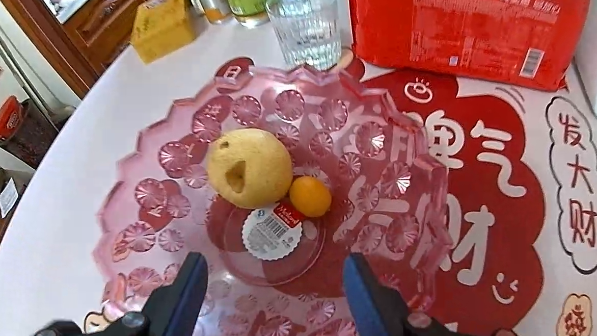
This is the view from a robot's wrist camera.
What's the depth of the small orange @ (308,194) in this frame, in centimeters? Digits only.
25.2
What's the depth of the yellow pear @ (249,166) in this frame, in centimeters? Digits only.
24.3
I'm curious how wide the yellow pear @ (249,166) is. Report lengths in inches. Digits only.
2.8
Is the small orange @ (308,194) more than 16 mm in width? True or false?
true
